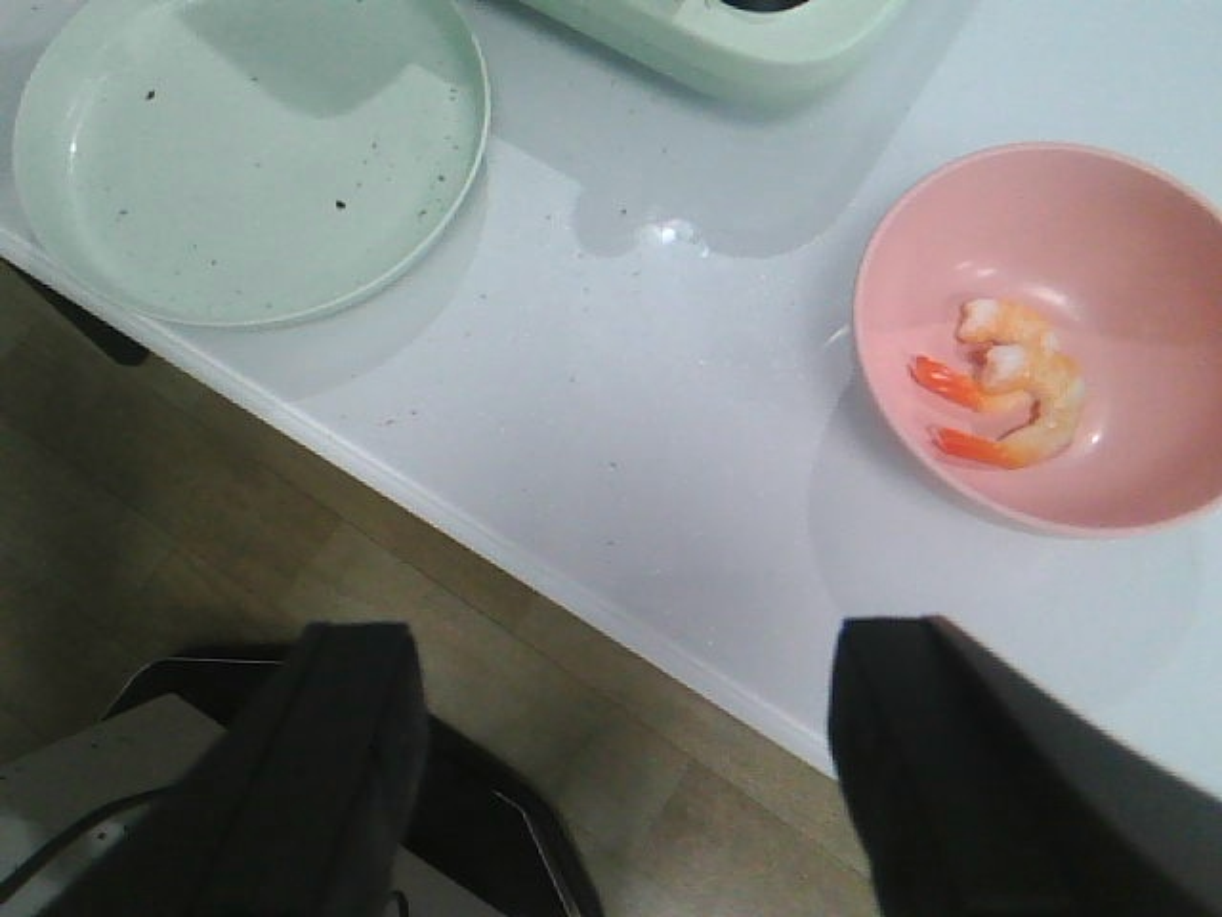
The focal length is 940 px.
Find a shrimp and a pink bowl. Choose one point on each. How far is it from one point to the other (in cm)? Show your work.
Shrimp: pixel (1024, 371), depth ≈ 32.9 cm
Pink bowl: pixel (1083, 234), depth ≈ 33.4 cm
Difference in the image plane ≈ 5.4 cm
Depth difference = 33.4 - 32.9 = 0.5 cm
Distance = √(difference in the image plane² + depth difference²) = √(5.4² + 0.5²) = 5.4 cm
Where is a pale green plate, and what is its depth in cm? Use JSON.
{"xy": [231, 161], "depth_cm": 38.3}
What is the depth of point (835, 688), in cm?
11.1
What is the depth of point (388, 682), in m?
0.103
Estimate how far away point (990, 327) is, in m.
0.343
